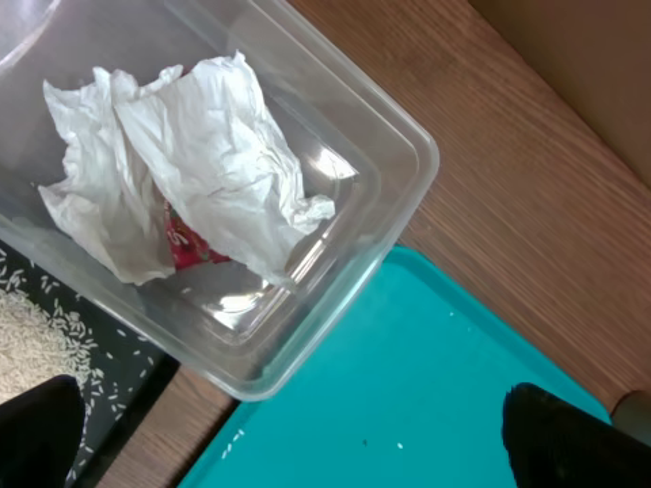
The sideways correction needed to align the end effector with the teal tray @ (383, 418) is 71 mm right.
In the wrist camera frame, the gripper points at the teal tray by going down.
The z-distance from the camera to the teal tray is 361 mm.
